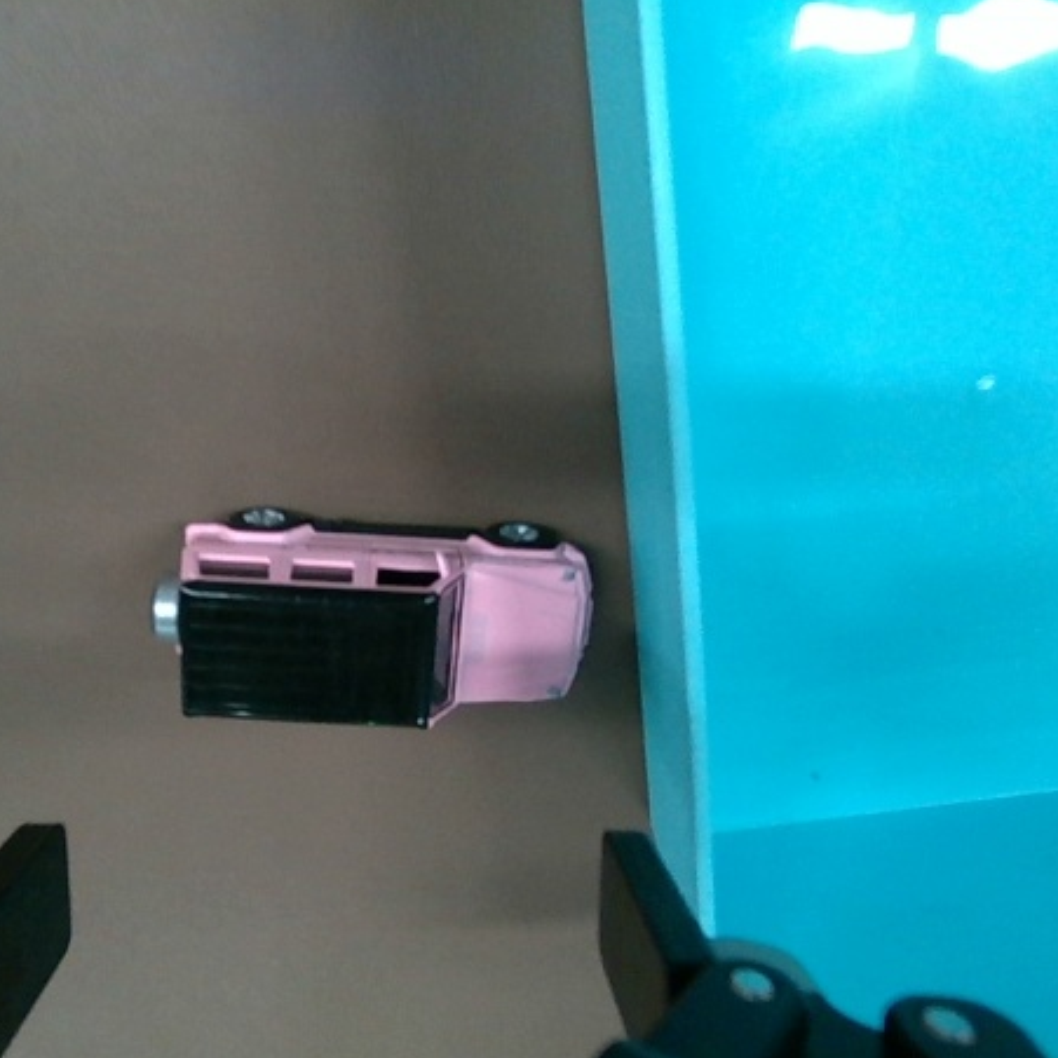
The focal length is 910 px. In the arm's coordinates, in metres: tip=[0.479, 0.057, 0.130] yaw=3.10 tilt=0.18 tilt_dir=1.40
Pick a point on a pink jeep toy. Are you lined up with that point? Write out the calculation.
Pink jeep toy: at (299, 618)
Spot straight below the gripper: (366, 635)
Offset right in the image ≈ -0.018 m
Offset up in the image ≈ 0.006 m
Image right, in the arm's axes = (cos(yaw), sin(yaw)) = (cos(3.10), sin(3.10)) = (-0.999, 0.042)
Image up, in the arm's axes = (-sin(yaw), cos(yaw)) = (-0.042, -0.999)
Move = offset right × image right + offset up × image up = -0.018 × (-0.999, 0.042) + 0.006 × (-0.042, -0.999) = (0.018, -0.007) m
New position = tip + move = (0.479, 0.057) + (0.018, -0.007) = (0.497, 0.050) m
Length of the move = √(0.018² + (-0.007)²) = 0.019 m
Lined up (within 0.02 m)? 0.019 < 0.02, so yes
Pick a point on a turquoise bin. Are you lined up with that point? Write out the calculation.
Turquoise bin: at (873, 156)
Spot straight below the gripper: (366, 635)
Offset right in the image ≈ 0.146 m
Offset up in the image ≈ 0.127 m
Image right, in the arm's axes = (cos(yaw), sin(yaw)) = (cos(3.10), sin(3.10)) = (-0.999, 0.042)
Image up, in the arm's axes = (-sin(yaw), cos(yaw)) = (-0.042, -0.999)
Move = offset right × image right + offset up × image up = 0.146 × (-0.999, 0.042) + 0.127 × (-0.042, -0.999) = (-0.151, -0.121) m
New position = tip + move = (0.479, 0.057) + (-0.151, -0.121) = (0.328, -0.064) m
Length of the move = √((-0.151)² + (-0.121)²) = 0.193 m
Lined up (within 0.02 m)? 0.193 ≥ 0.02, so no
